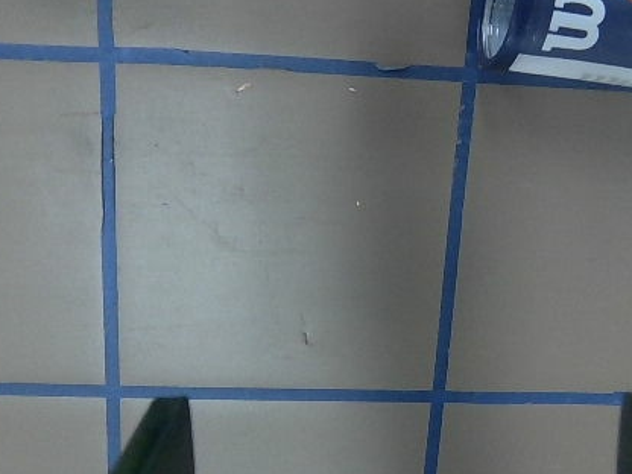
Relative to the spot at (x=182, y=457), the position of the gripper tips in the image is higher.
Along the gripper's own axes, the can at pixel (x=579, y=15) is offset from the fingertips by 11.0 cm to the right, 10.9 cm up and 27.5 cm forward.
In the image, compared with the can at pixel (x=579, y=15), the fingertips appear lower.
